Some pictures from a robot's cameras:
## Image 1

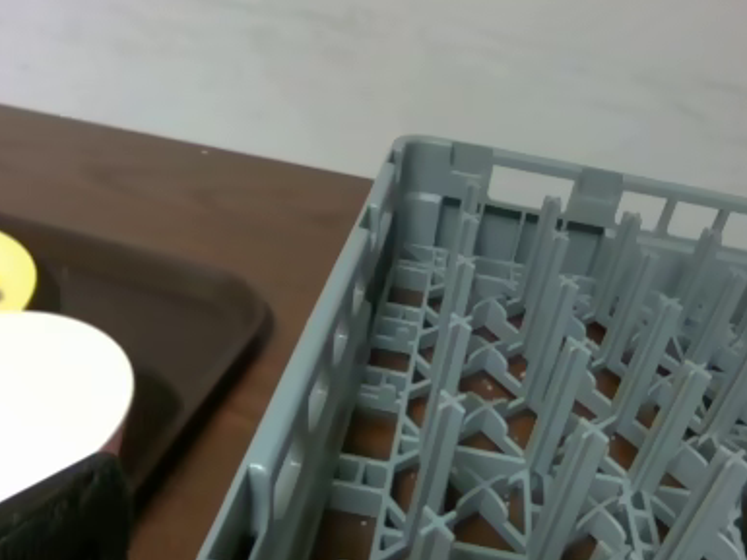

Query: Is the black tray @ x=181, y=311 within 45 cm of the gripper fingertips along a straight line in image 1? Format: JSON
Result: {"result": true}
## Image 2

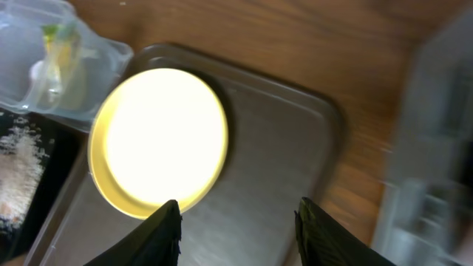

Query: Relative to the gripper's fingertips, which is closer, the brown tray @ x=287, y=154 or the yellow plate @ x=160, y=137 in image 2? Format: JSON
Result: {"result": "brown tray"}
